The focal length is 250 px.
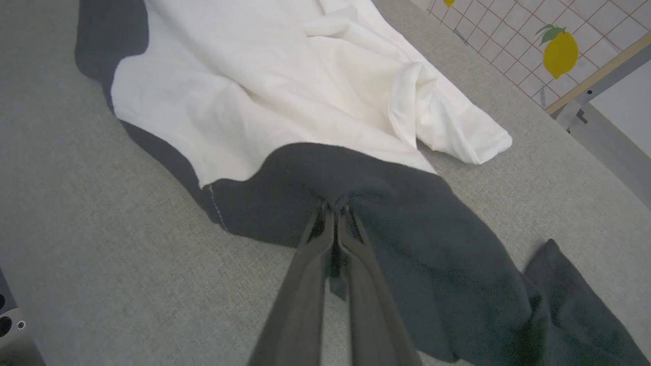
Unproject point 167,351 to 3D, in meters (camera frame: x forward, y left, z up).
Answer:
(0.144, 0.093, -0.101)

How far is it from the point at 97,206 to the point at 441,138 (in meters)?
0.264

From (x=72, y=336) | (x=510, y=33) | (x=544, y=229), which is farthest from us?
(x=510, y=33)

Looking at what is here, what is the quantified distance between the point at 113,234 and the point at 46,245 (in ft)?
0.146

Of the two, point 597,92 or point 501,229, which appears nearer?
point 501,229

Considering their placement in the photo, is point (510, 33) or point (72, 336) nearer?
point (72, 336)

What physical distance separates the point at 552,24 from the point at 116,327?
89.9cm

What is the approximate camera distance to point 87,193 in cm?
16.8

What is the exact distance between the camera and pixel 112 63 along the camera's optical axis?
7.87 inches

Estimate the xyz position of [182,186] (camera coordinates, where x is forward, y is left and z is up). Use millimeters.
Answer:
(178, 101, -3)

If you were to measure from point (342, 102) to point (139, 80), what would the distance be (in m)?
0.166

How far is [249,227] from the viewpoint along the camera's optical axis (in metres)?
0.163

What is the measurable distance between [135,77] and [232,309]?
195mm

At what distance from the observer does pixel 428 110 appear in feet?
0.692

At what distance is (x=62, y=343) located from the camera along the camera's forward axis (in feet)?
0.453

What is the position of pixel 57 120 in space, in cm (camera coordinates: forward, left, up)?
(18.2, 20.5, 4.7)

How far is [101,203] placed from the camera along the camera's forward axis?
0.547 ft

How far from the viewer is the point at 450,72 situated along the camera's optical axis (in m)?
0.268

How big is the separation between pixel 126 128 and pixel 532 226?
33.6 cm

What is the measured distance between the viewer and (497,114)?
25.8 centimetres

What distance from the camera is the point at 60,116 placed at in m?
0.183

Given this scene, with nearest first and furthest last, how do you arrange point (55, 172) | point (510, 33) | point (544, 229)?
point (55, 172)
point (544, 229)
point (510, 33)

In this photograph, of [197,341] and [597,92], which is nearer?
[197,341]
